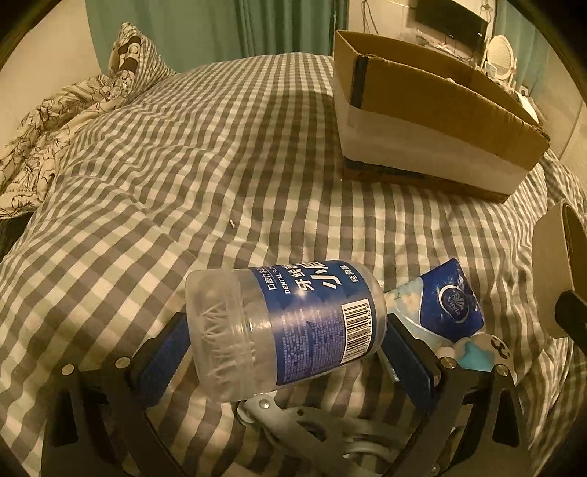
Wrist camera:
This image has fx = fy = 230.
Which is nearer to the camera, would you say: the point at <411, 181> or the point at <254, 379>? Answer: The point at <254, 379> is nearer the lens.
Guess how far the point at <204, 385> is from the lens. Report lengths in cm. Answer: It's 7.5 cm away.
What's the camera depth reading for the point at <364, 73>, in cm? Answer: Somewhere near 10.2 cm.
